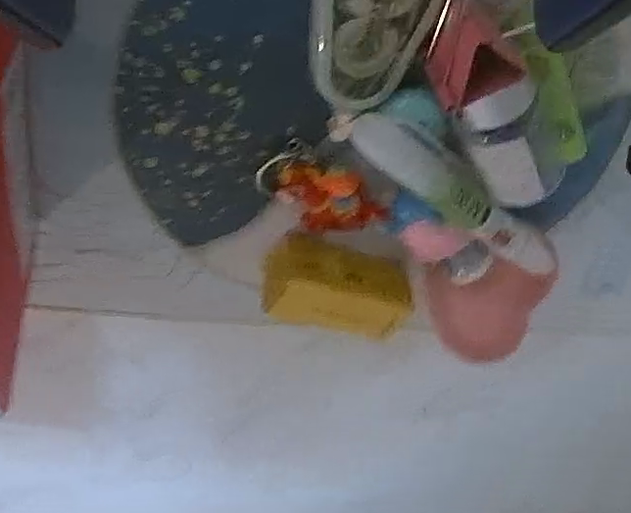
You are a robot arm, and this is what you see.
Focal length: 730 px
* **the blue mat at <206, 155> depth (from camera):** 32.9 cm
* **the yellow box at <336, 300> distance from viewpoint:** 36.3 cm
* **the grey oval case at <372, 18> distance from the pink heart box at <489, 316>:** 17.2 cm
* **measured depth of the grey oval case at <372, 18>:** 27.1 cm
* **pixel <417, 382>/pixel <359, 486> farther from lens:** Pixel <359, 486>
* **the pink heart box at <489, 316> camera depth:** 37.0 cm
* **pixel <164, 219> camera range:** 35.4 cm
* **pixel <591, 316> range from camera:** 46.2 cm
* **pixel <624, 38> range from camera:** 30.8 cm
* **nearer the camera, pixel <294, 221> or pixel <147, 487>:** Pixel <294, 221>
